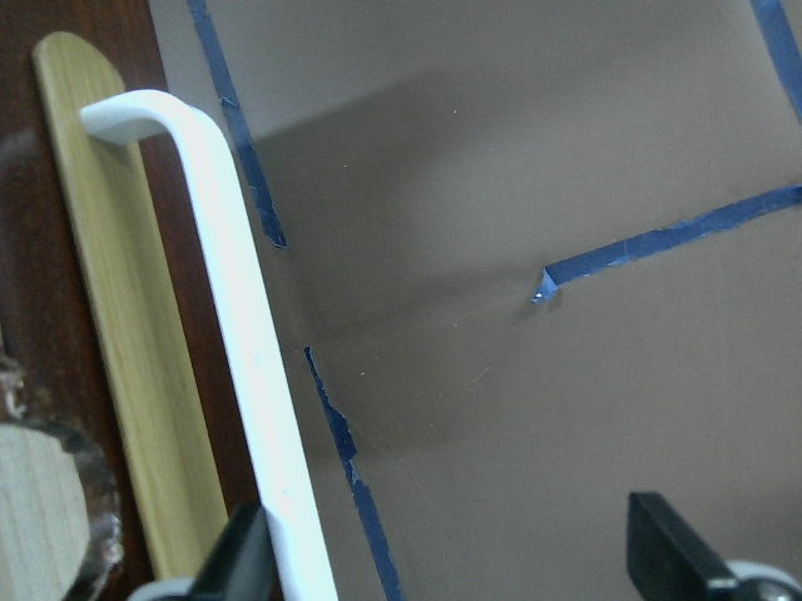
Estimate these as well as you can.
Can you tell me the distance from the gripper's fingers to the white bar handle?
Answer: 0.137 metres.
